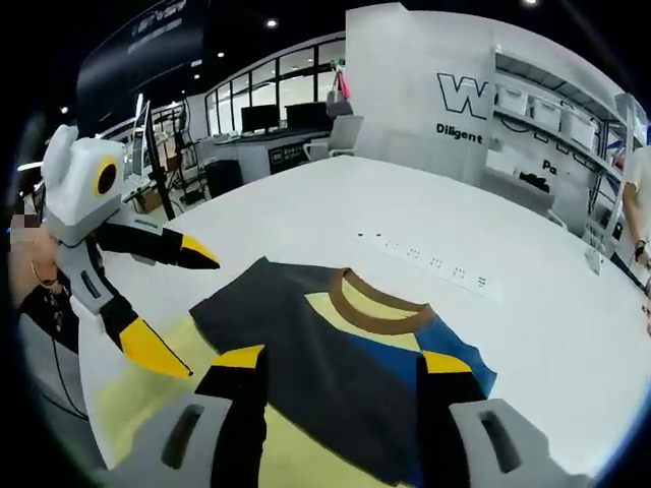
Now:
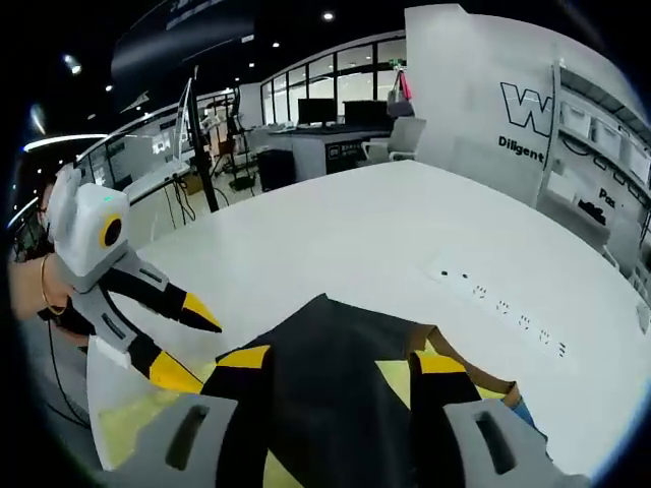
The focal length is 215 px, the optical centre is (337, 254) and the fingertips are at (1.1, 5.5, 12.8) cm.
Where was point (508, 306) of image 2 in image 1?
[441, 262]
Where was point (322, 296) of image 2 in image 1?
[263, 259]
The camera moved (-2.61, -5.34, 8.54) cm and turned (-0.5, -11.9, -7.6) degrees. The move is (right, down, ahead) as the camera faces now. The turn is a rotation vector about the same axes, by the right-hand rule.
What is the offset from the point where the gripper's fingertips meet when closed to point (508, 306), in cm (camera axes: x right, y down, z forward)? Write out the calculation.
In image 1: (441, 262)
Lens distortion: too large to triangulate
Estimated depth ≈ 22.3 cm
Right of the camera ≈ 23.7 cm
Down from the camera ≈ 7.2 cm
From the fingertips = (right, down, depth) - fingertips = (23.7, 7.2, 22.3) - (1.1, 5.5, 12.8) = (22.6, 1.7, 9.5) cm
Is that point where the fingertips would close? no
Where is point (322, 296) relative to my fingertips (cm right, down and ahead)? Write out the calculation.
In image 1: (263, 259)
Lens distortion: small
Corrected for the turn = (263, 259) rotated by (0.5, 11.9, 7.6) degrees = (310, 250)
Parallax in y = 250 - 296 = -46 px
Pixels from centre = 250 - 254 = -4 px
Depth = (focal length × move down - pixels from centre × move ahead) / parallax = (215 × (-5.34) - (-4) × 8.54) / (-46) = (-1148.1 - (-34.16)) / (-46) = -1113.94 / (-46) = 24.2 cm
Right of the camera = (x - centre x) × depth / focal length = (322 - 337) × 24.2 / 215 = -1.7 cm
Down from the camera = (y - centre y) × depth / focal length = (296 - 254) × 24.2 / 215 = 4.7 cm
From the fingertips = (right, down, depth) - fingertips = (-1.7, 4.7, 24.2) - (1.1, 5.5, 12.8) = (-2.8, -0.8, 11.4) cm
Is that point where the fingertips would close? no
